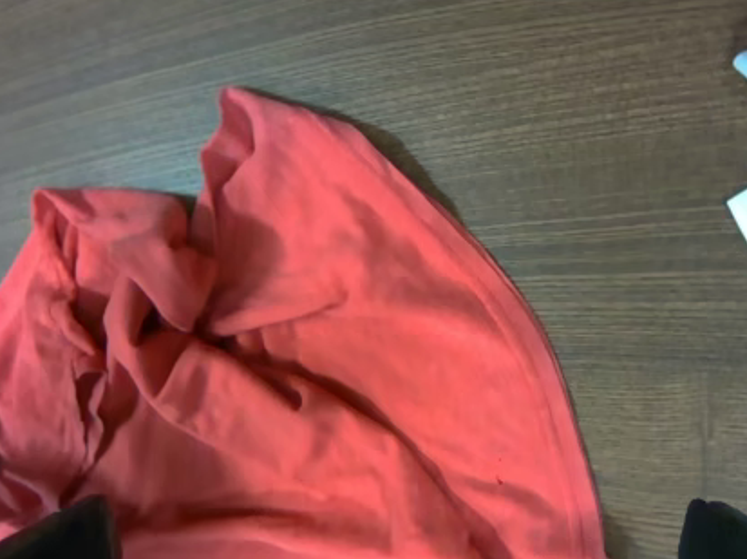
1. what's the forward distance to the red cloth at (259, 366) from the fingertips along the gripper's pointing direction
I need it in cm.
22.0cm more.
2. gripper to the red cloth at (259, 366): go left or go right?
Left, as far as I can tell.
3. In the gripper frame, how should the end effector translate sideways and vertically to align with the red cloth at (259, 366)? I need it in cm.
It's 8.9cm left and 9.7cm down.
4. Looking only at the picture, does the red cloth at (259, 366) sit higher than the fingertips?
Yes.
